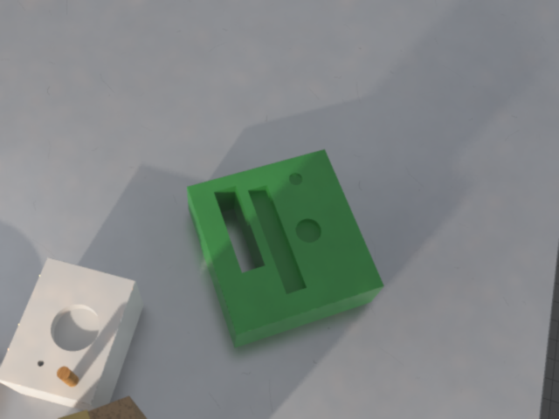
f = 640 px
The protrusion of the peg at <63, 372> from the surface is 3.2 cm.
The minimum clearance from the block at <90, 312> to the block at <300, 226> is 6.2 cm.
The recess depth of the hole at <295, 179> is 0.3 cm.
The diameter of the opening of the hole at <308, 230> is 2.2 cm.
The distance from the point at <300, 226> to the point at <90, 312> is 18.5 cm.
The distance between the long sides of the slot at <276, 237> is 1.8 cm.
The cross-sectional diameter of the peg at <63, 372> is 0.9 cm.
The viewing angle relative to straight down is 25°.
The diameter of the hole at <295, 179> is 1.2 cm.
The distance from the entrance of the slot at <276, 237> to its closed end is 1.1 cm.
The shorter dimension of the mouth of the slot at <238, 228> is 2.0 cm.
